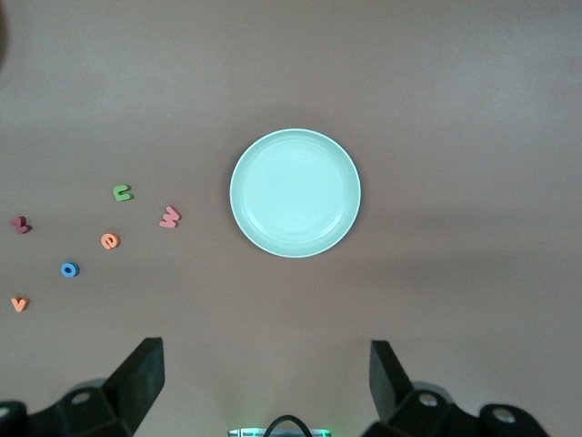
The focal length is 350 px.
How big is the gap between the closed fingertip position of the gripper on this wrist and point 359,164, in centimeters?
42.7

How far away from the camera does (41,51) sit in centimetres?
51.3

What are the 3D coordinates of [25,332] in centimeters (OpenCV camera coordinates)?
(-47.7, 20.1, 62.2)

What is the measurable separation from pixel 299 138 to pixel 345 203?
0.122 m

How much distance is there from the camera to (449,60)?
1.680 feet

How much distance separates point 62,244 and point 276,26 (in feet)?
1.603

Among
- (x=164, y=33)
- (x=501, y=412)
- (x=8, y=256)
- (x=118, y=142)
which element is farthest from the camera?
(x=8, y=256)

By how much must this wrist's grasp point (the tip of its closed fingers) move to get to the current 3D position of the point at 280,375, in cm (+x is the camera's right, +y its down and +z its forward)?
(-1.2, 22.4, 47.5)

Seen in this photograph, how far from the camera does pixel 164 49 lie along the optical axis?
51.1cm

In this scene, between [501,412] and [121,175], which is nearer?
[501,412]

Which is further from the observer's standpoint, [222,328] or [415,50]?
[222,328]

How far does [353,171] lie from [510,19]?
31.0 cm

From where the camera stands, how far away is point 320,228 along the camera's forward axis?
1.862 feet

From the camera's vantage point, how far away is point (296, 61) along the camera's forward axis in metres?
0.514

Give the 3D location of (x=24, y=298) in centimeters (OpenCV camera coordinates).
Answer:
(-46.8, 13.6, 60.6)

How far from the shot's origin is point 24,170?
21.79 inches

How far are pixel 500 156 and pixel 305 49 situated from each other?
13.45 inches

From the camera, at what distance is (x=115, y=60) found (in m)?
0.514

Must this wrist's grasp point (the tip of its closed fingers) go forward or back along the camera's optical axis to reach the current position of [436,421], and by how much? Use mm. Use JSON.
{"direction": "back", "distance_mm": 69}

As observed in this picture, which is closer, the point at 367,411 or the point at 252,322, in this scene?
the point at 252,322

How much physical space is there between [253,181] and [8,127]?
387 millimetres

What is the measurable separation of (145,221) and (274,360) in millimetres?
328

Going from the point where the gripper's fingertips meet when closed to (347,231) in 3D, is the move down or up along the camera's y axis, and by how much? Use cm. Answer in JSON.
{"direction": "up", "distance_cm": 4.1}

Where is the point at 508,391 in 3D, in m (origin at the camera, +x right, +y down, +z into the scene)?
(0.397, 0.317, 0.642)

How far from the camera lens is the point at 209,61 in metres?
0.514

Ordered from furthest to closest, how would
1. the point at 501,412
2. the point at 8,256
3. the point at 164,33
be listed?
the point at 8,256, the point at 164,33, the point at 501,412

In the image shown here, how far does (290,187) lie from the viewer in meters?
0.554
